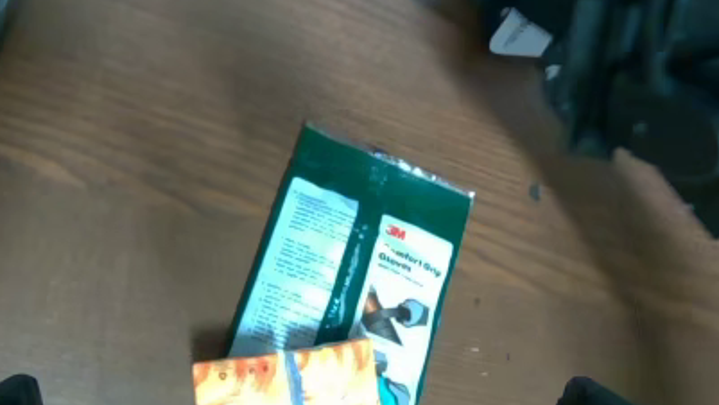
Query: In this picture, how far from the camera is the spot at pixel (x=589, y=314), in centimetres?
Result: 47.9 centimetres
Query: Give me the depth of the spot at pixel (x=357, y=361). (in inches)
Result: 14.0 inches
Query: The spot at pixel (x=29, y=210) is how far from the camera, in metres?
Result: 0.350 metres
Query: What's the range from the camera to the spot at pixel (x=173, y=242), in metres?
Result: 0.377 metres
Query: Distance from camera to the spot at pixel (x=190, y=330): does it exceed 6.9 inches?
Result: yes
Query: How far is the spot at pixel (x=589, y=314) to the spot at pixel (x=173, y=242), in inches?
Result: 12.8 inches
